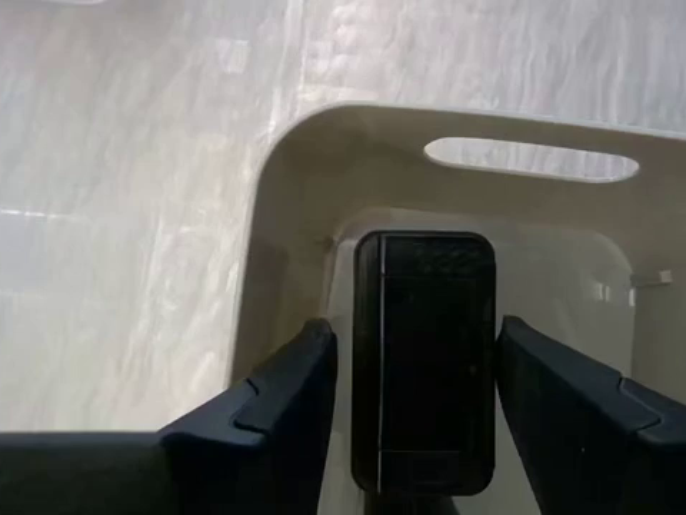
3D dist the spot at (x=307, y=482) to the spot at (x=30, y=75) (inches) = 8.5
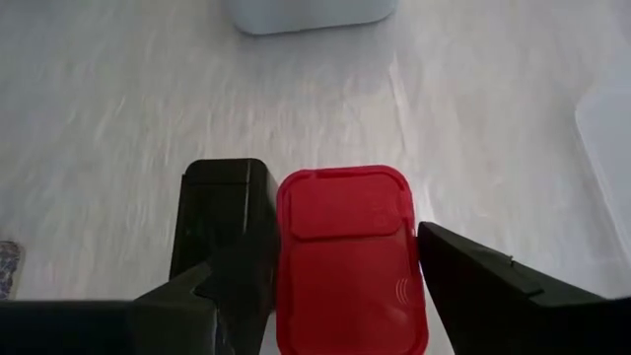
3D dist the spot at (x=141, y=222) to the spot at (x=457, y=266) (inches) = 7.4
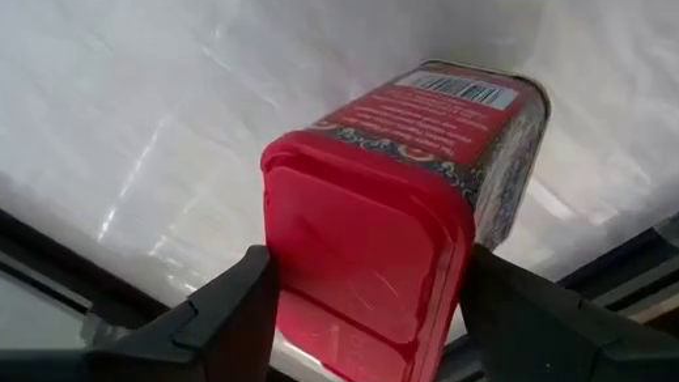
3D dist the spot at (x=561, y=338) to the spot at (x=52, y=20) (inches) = 7.1
